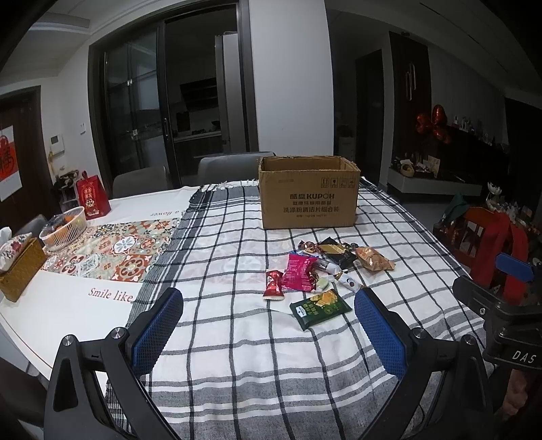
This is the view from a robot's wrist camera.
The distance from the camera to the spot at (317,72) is 119.7 centimeters.
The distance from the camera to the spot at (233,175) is 90.3 centimeters.
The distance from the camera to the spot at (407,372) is 4.4 centimeters.
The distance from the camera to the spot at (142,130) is 145.6 centimeters.
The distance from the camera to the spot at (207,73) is 271.9 centimeters.
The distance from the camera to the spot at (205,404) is 18.1 centimeters.
